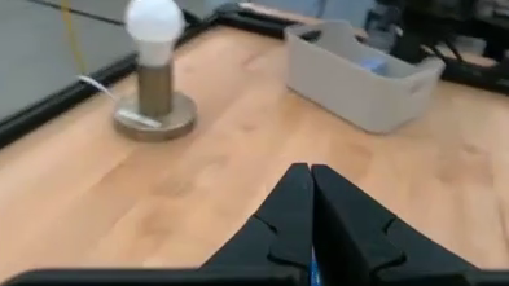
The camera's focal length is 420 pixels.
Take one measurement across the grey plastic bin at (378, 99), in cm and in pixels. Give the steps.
True size ≈ 21.5 cm
Edge pixels: (287, 48), (428, 105)
Size in the image = sqrt((428 - 287)^2 + (105 - 48)^2) = 152 px
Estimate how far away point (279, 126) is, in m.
0.532
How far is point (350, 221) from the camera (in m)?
0.073
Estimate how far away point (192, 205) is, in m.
0.390
